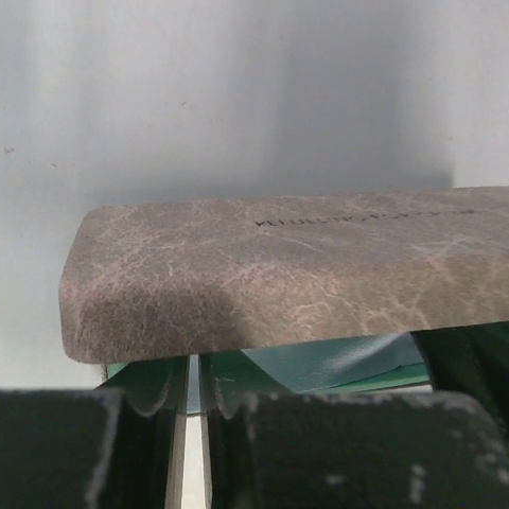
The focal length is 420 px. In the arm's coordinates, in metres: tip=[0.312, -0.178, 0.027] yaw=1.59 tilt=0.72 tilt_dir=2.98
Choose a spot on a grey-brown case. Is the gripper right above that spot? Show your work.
Grey-brown case: at (300, 265)
Going straight down, the gripper lands at: (186, 294)
Error right in the image: about 0.014 m
Error up in the image: about 0.027 m
Image right, in the arm's axes = (cos(yaw), sin(yaw)) = (cos(1.59), sin(1.59)) = (-0.019, 1.000)
Image up, in the arm's axes = (-sin(yaw), cos(yaw)) = (-1.000, -0.019)
Move = error right * image right + error up * image up = 0.014 * (-0.019, 1.000) + 0.027 * (-1.000, -0.019) = (-0.027, 0.013) m
Goal = tip + move = (0.312, -0.178) + (-0.027, 0.013) = (0.285, -0.165) m
Length of the move = sqrt((-0.027)^2 + 0.013^2) = 0.030 m
Lined up (within 0.02 m)? 0.030 >= 0.02, so no
